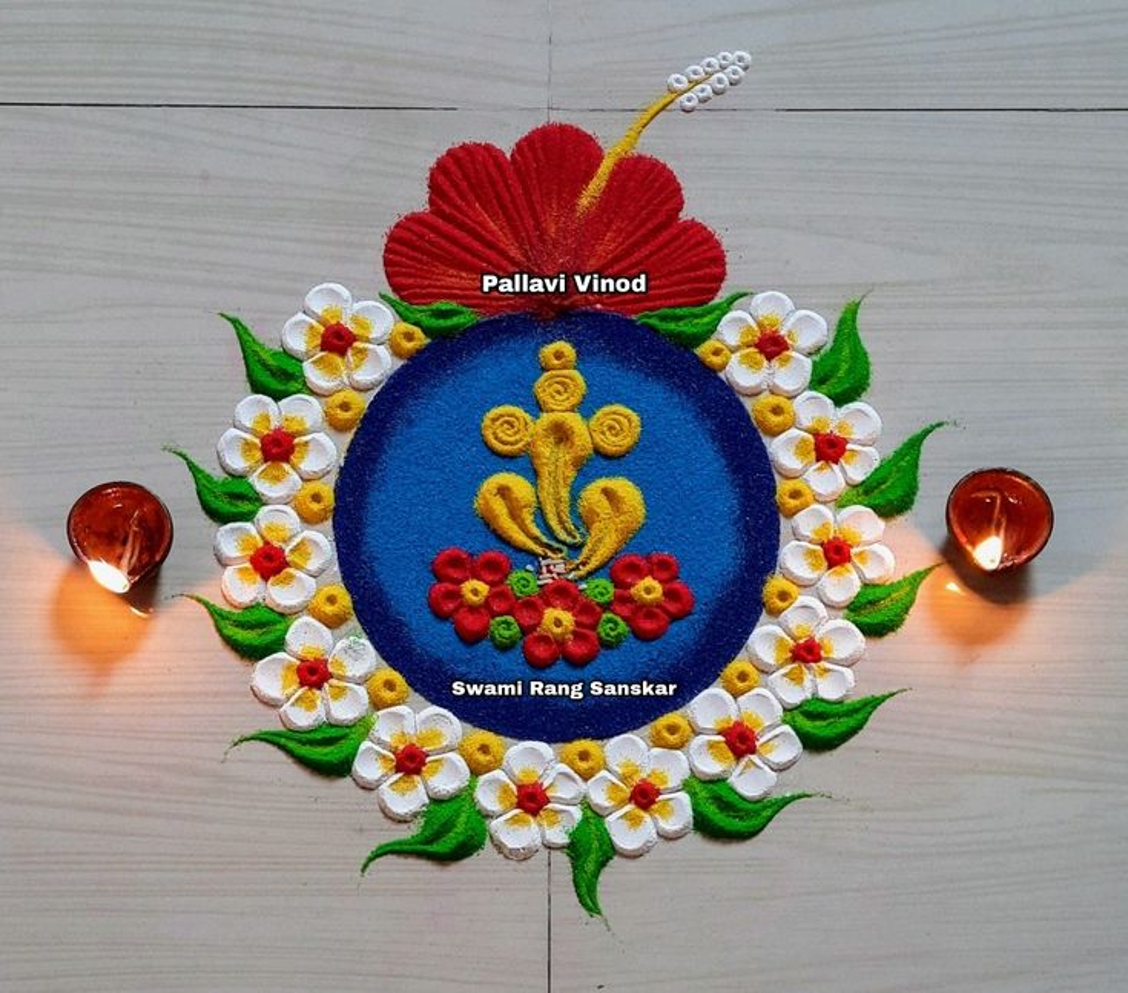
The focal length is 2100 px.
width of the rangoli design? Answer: Approx. 46 cm.
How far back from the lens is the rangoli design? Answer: Approx. 125 cm.
